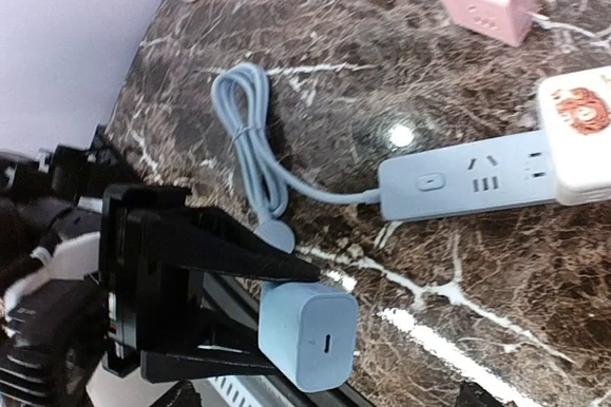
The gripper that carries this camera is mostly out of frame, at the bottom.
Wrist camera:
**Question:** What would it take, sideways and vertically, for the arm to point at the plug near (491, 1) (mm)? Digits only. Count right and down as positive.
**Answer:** (103, -134)

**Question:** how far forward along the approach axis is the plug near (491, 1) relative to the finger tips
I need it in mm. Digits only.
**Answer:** 166

